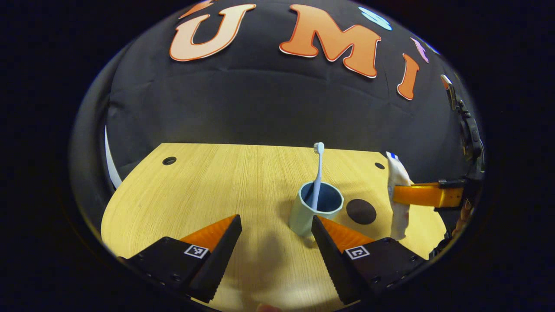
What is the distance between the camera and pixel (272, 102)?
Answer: About 44.5 cm
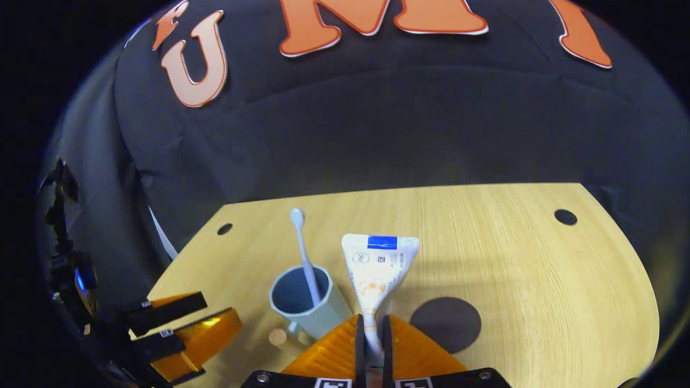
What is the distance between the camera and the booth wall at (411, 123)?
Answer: About 39.4 cm
